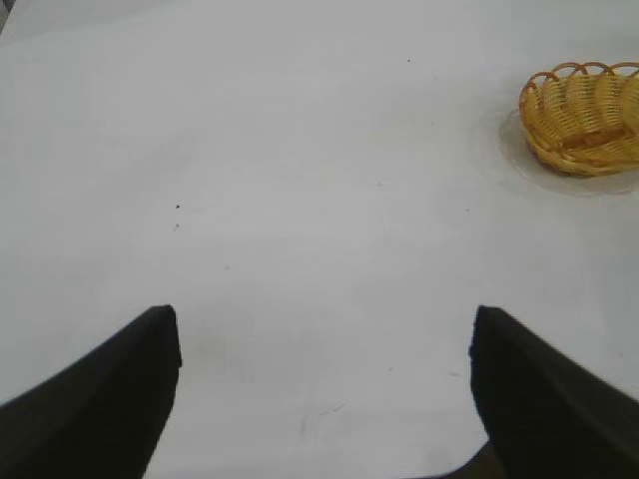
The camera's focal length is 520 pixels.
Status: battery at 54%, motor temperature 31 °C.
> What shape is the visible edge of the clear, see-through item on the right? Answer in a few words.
Curved, like part of a circle
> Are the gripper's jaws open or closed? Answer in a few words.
Open, with nothing between them
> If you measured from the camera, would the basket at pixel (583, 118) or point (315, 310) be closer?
That would be point (315, 310).
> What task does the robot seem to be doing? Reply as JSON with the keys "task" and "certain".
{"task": "possibly moving toward or away from a woven basket", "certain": false}
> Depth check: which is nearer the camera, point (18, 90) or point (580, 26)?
Point (18, 90), I think.
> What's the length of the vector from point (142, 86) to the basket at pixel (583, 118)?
Roughly 41.7 cm in a straight line.
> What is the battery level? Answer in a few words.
54%
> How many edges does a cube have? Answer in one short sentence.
A cube has twelve edges.
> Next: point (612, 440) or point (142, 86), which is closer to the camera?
The closer one is point (612, 440).
